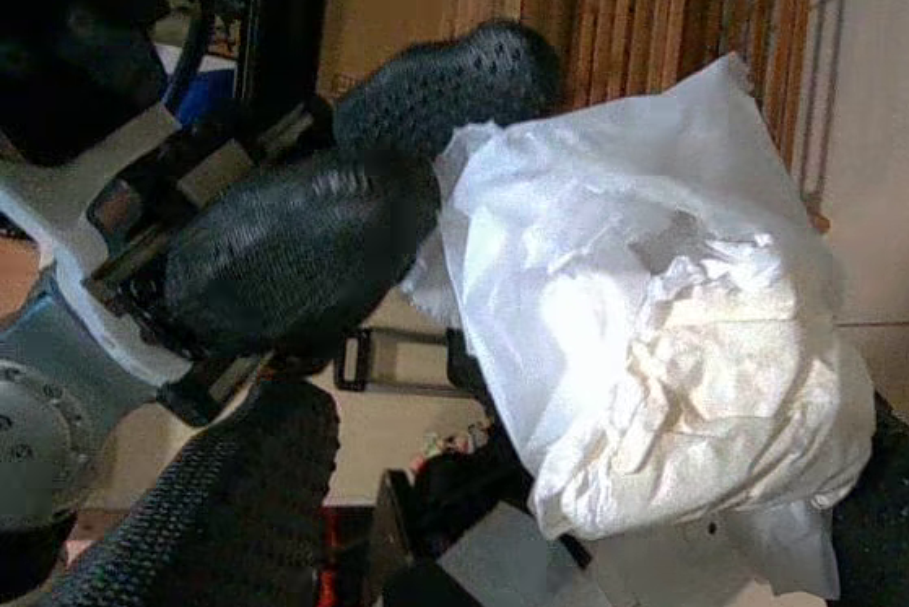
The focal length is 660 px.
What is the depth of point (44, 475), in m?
0.207
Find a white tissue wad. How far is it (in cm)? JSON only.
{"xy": [630, 267], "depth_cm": 7.3}
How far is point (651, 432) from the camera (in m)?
0.067
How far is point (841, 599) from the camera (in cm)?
7.8
